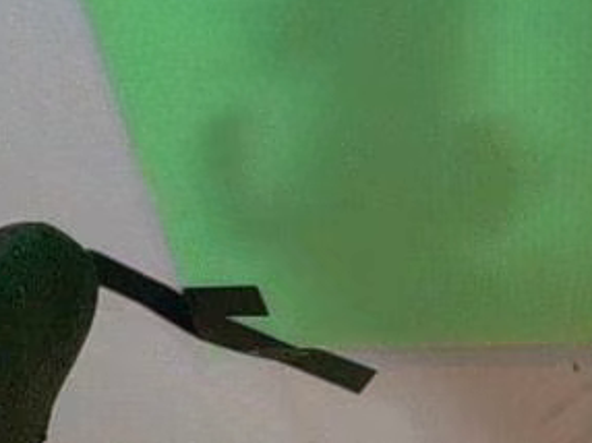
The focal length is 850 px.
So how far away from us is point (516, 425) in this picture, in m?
0.350 m

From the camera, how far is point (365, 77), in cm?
24.9 cm

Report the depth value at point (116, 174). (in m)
0.284 m

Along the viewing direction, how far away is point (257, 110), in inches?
10.3 in

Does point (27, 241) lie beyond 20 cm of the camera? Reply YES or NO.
NO

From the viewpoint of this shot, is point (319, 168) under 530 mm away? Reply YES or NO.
YES

